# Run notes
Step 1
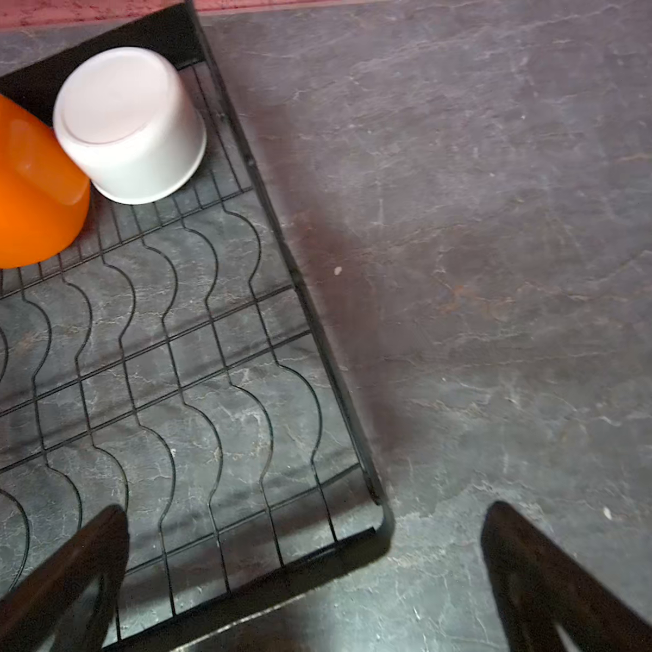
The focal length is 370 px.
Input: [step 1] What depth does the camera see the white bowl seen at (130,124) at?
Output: 264 mm
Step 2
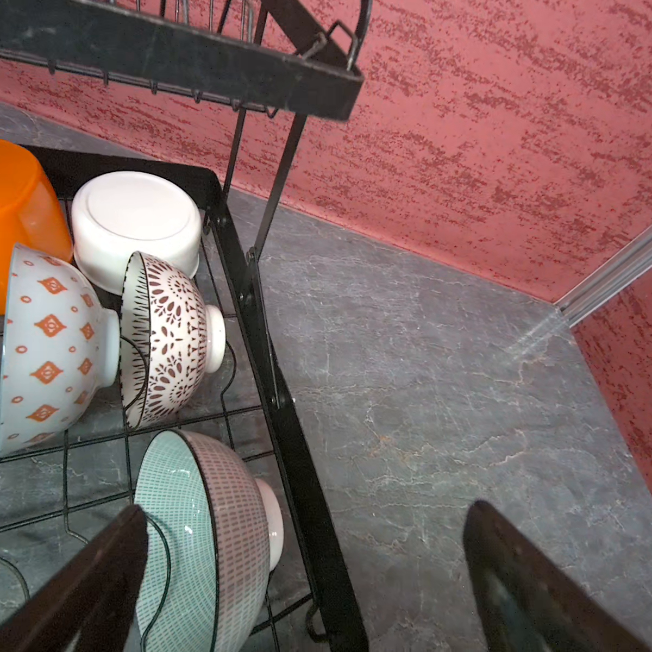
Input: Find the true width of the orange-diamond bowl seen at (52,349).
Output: 62 mm
